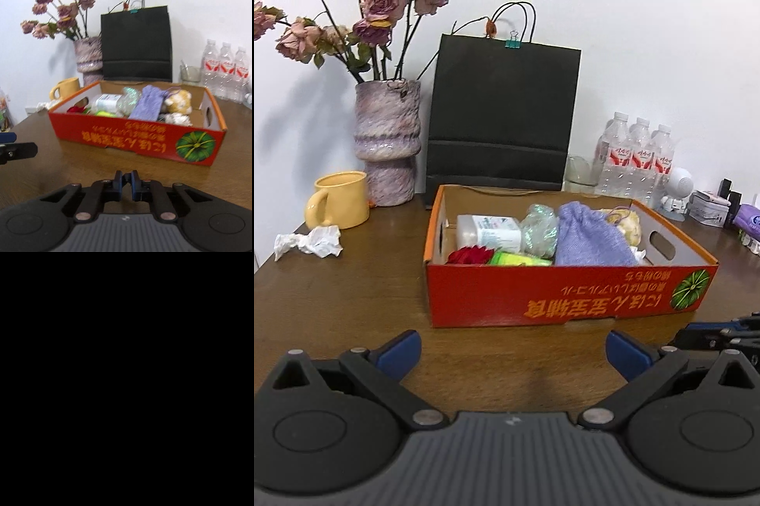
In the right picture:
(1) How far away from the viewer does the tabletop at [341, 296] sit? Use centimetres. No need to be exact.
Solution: 28 centimetres.
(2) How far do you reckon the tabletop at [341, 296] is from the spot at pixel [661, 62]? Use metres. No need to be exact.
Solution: 0.80 metres.
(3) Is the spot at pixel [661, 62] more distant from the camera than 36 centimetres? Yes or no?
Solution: Yes.
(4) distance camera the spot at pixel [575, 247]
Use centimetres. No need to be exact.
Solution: 36 centimetres.
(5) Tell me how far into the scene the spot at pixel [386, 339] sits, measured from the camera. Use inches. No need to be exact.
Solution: 10 inches.
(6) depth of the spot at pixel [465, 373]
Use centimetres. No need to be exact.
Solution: 22 centimetres.
